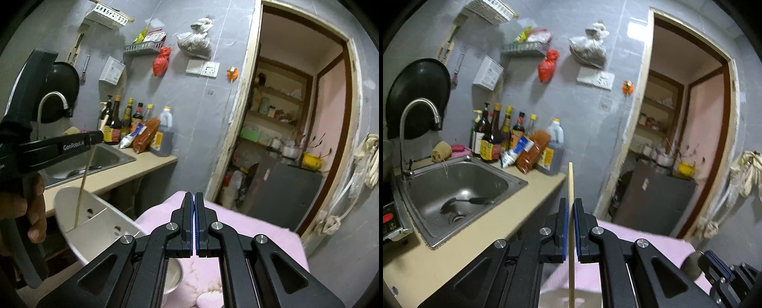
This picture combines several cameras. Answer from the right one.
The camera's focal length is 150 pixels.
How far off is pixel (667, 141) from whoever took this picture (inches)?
about 65 in
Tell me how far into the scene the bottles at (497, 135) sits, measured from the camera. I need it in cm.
about 57 cm
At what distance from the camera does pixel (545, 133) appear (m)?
about 0.63 m
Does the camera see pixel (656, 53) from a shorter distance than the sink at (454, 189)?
no
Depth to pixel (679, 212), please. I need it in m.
about 0.99 m
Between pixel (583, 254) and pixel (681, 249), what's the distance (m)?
about 0.52 m
